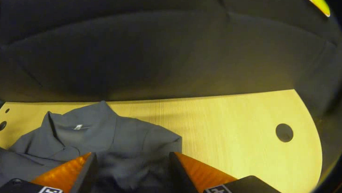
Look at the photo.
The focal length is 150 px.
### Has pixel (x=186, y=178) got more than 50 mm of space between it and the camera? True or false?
true

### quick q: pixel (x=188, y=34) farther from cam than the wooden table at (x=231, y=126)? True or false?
false

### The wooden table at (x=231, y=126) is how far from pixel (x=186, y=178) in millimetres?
228

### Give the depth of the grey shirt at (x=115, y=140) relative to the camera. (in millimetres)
269

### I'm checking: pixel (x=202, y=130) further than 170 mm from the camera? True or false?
true

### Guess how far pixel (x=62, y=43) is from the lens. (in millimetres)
154

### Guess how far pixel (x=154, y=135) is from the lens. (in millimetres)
264

